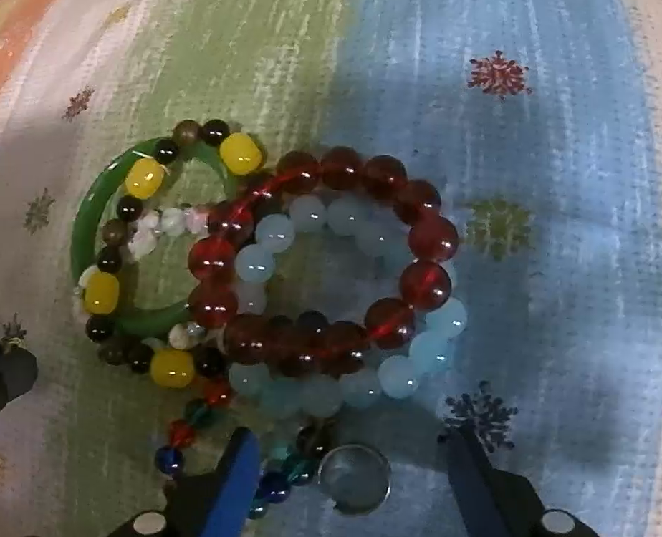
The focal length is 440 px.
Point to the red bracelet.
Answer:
(328, 248)

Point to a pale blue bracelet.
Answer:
(357, 388)

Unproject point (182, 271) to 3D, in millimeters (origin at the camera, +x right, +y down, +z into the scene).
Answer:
(-50, 0, 144)

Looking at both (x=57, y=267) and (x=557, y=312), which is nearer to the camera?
(x=557, y=312)

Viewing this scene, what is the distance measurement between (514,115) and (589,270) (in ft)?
0.188

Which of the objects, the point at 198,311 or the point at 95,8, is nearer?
the point at 198,311

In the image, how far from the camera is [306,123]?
0.487 ft

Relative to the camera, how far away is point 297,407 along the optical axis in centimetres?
11.5

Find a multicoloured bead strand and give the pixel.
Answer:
(278, 477)

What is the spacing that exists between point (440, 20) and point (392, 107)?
49 millimetres

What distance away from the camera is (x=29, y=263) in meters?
0.163

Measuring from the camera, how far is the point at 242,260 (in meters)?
0.124

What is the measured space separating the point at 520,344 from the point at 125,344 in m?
0.122

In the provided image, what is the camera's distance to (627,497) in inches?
3.66

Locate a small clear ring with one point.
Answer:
(357, 477)

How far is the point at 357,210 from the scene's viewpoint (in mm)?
134

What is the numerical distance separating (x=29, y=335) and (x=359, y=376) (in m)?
0.141

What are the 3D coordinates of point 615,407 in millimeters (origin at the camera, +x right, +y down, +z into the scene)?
(81, 37, 102)

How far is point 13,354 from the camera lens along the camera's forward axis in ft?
0.454

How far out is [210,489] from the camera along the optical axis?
3.15 inches

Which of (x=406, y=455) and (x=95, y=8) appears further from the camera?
(x=95, y=8)
